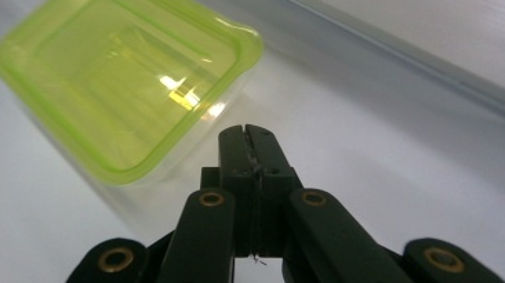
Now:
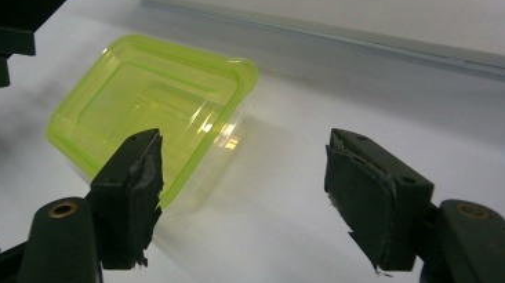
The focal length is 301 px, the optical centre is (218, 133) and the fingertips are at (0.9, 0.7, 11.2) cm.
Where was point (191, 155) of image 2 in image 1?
[173, 127]
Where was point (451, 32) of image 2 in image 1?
[456, 49]
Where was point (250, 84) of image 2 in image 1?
[251, 60]
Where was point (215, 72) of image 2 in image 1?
[213, 35]
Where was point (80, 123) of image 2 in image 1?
[37, 56]
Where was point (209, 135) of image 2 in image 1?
[196, 109]
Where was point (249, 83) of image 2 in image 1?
[250, 58]
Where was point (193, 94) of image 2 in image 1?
[183, 54]
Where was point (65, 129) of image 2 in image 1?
[16, 59]
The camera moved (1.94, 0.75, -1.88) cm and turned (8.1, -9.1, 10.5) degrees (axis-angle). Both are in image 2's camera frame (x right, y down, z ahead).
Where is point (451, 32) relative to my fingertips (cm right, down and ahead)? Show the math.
Match in image 1: (456, 49)
Lens distortion: small
With the camera's turn undone = (456, 49) rotated by (-8.1, 9.1, -10.5) degrees = (513, 34)
Shift in x = 513 - 451 = 62 px
Pixels from centre = 513 - 218 = 295 px
Depth = (focal length * move right - pixels from centre * move ahead) / shift = (301 * 1.94 - 295 * (-1.88)) / 62 = (583.94 - (-554.6)) / 62 = 1138.54 / 62 = 18.4 cm
Right of the camera: about 14.4 cm
Down from the camera: about -6.3 cm
Offset = (right, down, depth) - fingertips = (14.4, -6.3, 18.4) - (0.9, 0.7, 11.2) = (13.5, -7.0, 7.2) cm
Between the fingers? no
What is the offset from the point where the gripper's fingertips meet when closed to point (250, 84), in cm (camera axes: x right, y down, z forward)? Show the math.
Match in image 1: (251, 60)
Lens distortion: small
With the camera's turn undone = (251, 60) rotated by (-8.1, 9.1, -10.5) degrees = (289, 93)
Shift in x = 289 - 250 = 39 px
Pixels from centre = 289 - 218 = 71 px
Depth = (focal length * move right - pixels from centre * move ahead) / shift = (301 * 1.94 - 71 * (-1.88)) / 39 = (583.94 - (-133.48)) / 39 = 717.42 / 39 = 18.4 cm
Right of the camera = (x - centre x) * depth / focal length = (250 - 218) * 18.4 / 301 = 2.0 cm
Down from the camera = (y - centre y) * depth / focal length = (84 - 133) * 18.4 / 301 = -3.0 cm
Offset = (right, down, depth) - fingertips = (2.0, -3.0, 18.4) - (0.9, 0.7, 11.2) = (1.1, -3.7, 7.2) cm
Between the fingers? no
